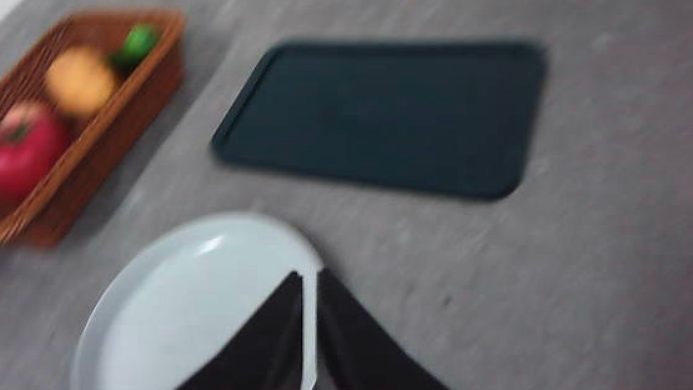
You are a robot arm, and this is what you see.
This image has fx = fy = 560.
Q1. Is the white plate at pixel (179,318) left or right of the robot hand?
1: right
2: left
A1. 2: left

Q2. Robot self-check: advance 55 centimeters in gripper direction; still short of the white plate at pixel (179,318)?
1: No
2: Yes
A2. 1: No

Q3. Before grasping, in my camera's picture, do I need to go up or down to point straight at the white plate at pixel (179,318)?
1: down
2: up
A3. 1: down

